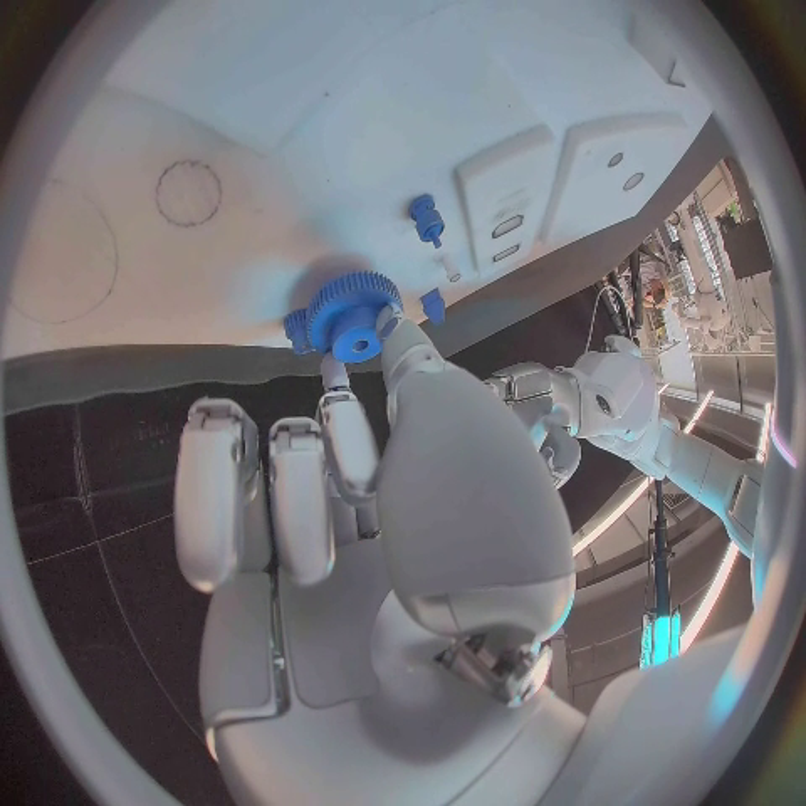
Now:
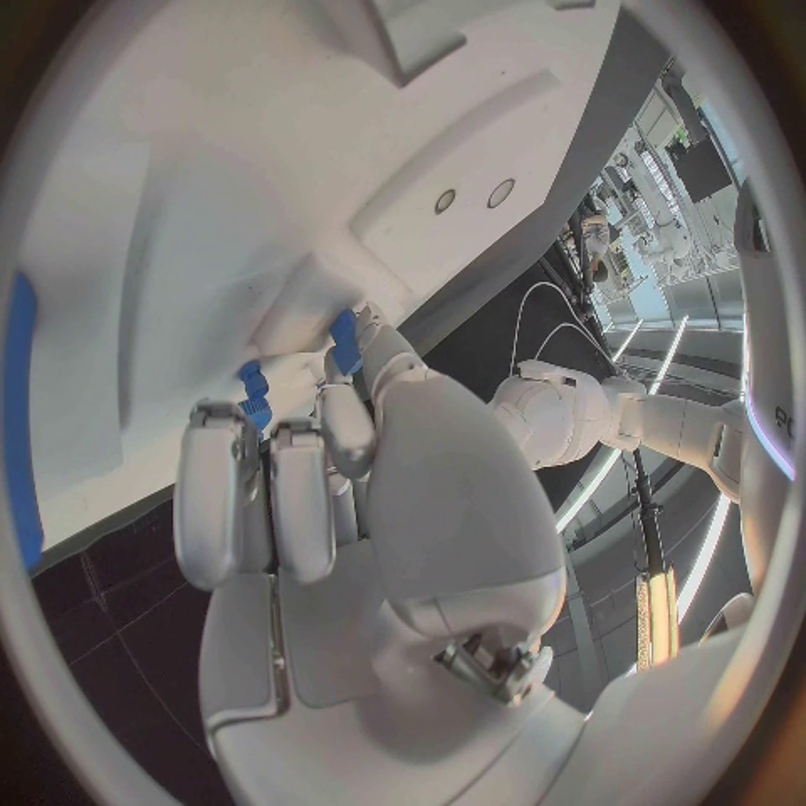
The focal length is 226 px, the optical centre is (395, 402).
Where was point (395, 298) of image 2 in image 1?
[533, 231]
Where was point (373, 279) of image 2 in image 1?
[544, 193]
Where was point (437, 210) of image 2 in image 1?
[607, 163]
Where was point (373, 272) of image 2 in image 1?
[548, 186]
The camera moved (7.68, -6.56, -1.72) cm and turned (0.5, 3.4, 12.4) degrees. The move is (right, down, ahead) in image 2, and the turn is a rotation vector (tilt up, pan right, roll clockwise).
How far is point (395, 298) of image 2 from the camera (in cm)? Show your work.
Same point in image 1: (533, 231)
Lens distortion: too large to triangulate
Depth by eye ≈ 16.7 cm
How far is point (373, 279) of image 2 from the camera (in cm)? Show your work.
Same point in image 1: (544, 193)
Lens distortion: too large to triangulate
Depth by eye ≈ 12.6 cm
